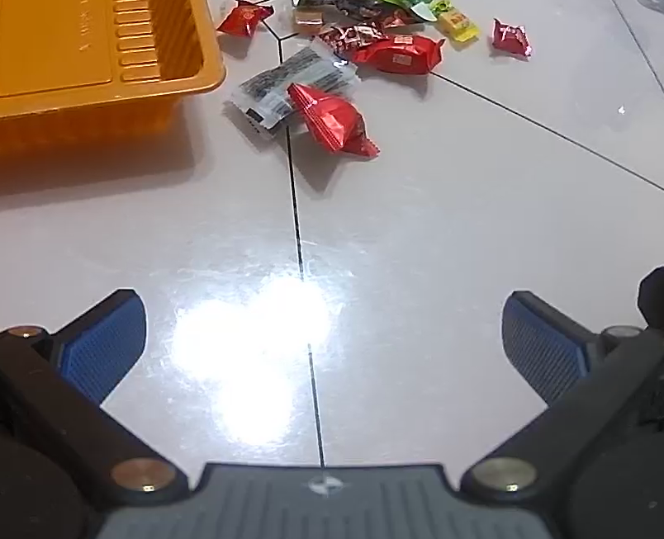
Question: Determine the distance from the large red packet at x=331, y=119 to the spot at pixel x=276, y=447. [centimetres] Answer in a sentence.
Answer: They're about 19.8 centimeters apart.

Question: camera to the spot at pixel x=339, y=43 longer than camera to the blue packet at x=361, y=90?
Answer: There isn't a blue packet in this view.

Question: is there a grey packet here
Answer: Yep

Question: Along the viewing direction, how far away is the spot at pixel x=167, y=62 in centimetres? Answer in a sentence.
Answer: The depth is 39.2 centimeters.

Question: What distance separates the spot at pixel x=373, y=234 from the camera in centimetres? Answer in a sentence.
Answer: It's roughly 39.3 centimeters from the lens.

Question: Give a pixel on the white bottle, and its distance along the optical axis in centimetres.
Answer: I'd need a view that shows the white bottle, and this one doesn't.

